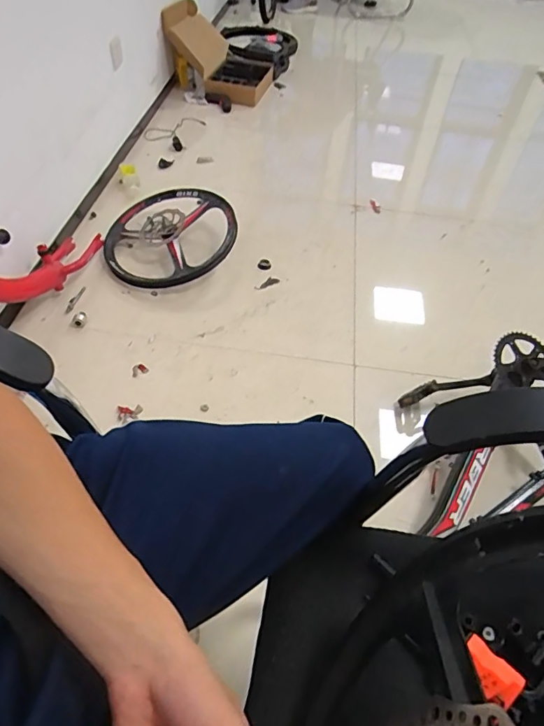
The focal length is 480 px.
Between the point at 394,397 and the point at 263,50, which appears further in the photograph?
the point at 263,50

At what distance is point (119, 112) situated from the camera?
172.9cm

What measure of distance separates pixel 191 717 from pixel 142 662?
0.145 ft

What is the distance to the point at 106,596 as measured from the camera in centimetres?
31.0

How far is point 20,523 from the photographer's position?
30.6 centimetres

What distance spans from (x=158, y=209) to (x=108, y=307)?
1.411 feet

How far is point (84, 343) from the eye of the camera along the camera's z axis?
1.254 meters

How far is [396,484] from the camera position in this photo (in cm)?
48.4

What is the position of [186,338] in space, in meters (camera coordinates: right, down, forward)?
(-0.229, -0.065, 1.273)

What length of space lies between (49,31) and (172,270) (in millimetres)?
837

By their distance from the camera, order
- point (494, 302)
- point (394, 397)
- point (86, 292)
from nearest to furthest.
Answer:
point (394, 397)
point (86, 292)
point (494, 302)

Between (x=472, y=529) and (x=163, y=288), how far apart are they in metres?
1.150

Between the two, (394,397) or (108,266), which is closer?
(394,397)

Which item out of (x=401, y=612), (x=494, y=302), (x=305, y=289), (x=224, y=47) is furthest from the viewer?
(x=224, y=47)

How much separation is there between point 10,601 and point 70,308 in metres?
1.114

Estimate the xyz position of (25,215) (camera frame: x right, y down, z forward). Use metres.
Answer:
(-0.744, -0.446, 1.436)

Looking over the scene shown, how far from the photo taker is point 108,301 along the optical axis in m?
1.340

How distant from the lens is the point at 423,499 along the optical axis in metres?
1.044

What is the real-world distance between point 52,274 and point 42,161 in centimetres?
45.6

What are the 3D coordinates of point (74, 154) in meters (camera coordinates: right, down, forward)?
(-0.644, -0.681, 1.553)

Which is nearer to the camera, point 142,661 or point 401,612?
point 142,661

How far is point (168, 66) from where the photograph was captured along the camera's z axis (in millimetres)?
2245

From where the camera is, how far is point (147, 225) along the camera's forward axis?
4.983 feet
